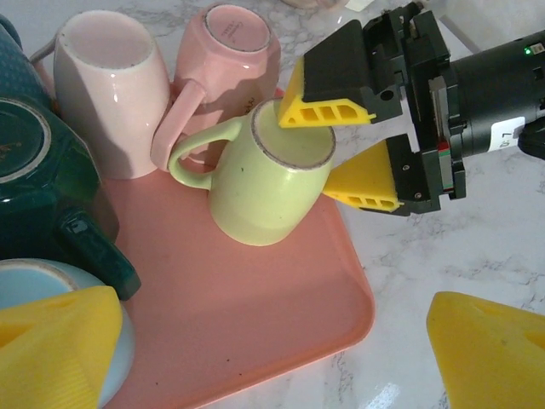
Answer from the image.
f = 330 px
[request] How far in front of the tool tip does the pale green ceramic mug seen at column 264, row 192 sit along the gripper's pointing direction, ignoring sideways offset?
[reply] Estimated 12.6 cm.
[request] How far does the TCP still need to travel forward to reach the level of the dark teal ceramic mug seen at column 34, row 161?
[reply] It's 6.4 cm.
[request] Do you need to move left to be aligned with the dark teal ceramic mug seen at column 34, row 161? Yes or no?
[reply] Yes
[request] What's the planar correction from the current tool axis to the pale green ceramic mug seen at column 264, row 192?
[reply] Move the gripper 0.8 cm left and 2.9 cm down.
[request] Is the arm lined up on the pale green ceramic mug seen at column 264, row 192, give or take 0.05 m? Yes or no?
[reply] Yes
